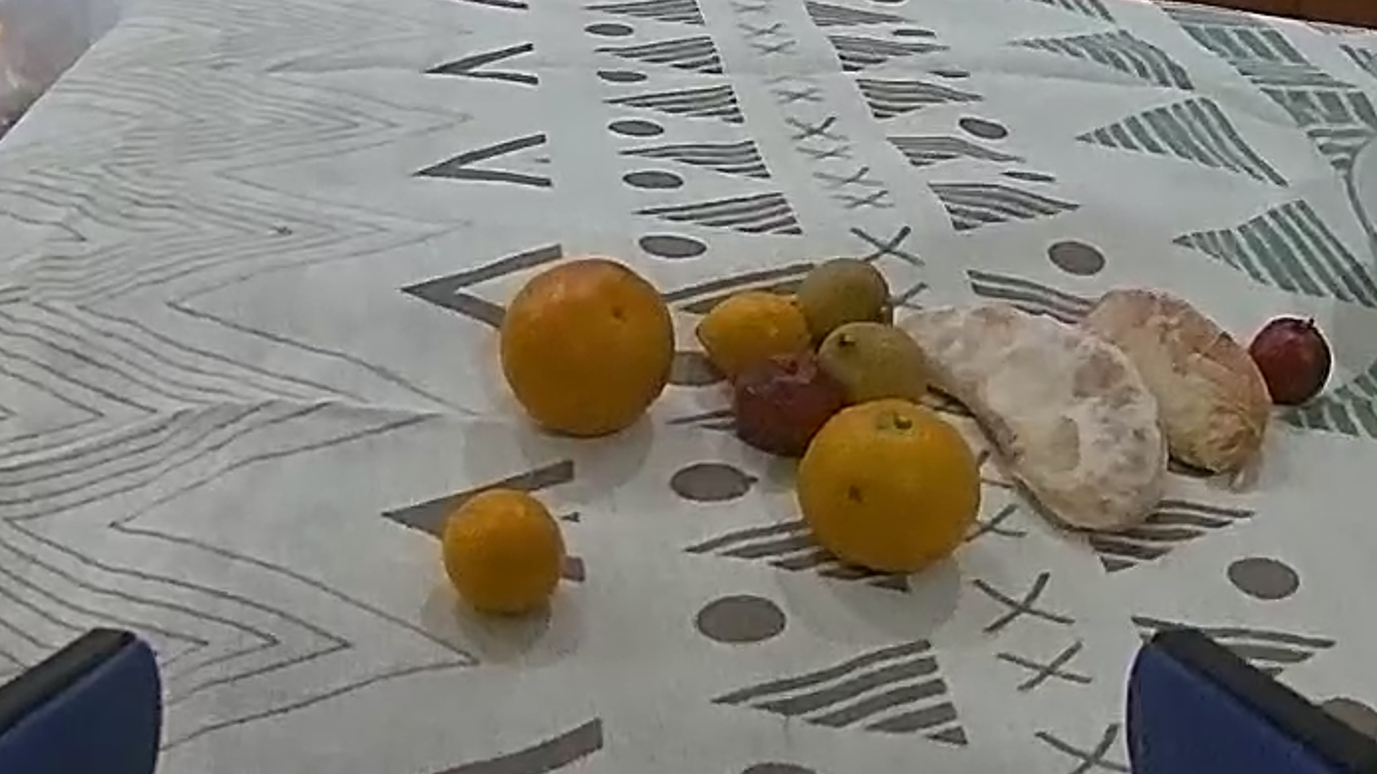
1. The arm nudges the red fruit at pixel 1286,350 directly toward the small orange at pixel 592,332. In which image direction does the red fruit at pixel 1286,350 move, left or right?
left
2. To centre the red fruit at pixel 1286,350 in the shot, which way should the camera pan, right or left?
right
